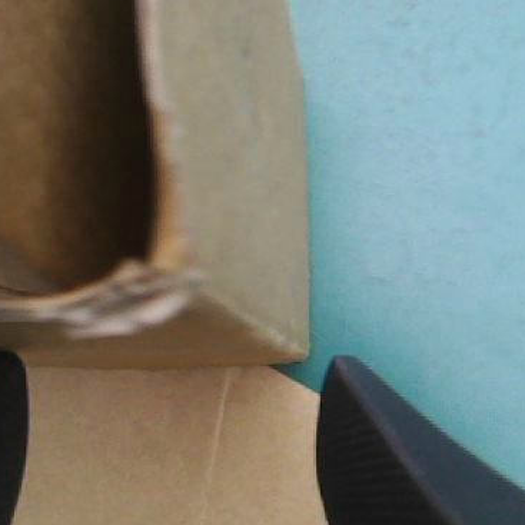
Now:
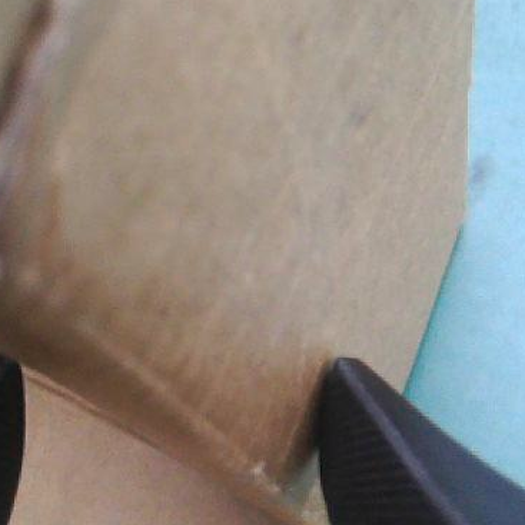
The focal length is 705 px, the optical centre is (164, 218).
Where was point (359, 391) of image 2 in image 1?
on the gripper
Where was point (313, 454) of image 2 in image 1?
on the gripper
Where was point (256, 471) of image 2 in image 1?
moved
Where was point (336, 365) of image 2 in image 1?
on the gripper
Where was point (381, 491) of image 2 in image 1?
on the gripper
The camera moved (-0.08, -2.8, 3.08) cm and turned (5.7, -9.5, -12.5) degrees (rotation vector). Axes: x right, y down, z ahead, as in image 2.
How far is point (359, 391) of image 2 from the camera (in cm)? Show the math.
Same point in image 1: it moves with the camera, so can't triangulate
Estimated depth: about 10.4 cm
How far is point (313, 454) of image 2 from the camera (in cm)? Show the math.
Same point in image 1: it moves with the camera, so can't triangulate
Estimated depth: about 13.1 cm
